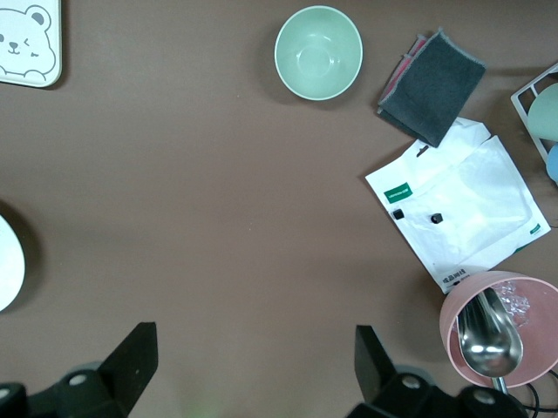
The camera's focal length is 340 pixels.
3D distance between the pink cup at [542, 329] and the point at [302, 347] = 41cm
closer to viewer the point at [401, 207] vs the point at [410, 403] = The point at [410, 403]
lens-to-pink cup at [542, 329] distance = 56cm
